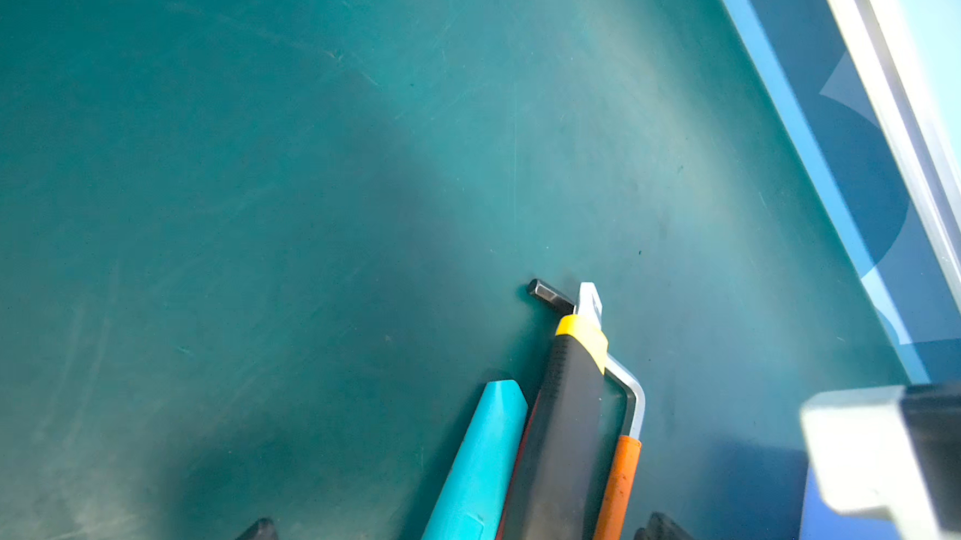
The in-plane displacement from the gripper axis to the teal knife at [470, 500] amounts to 0.2in to the right and 1.4in down.
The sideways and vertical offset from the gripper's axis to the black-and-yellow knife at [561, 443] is 1.7in to the right and 0.9in down.
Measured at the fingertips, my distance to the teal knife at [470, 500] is 1.9in.
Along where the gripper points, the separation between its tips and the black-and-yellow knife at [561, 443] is 1.9in.
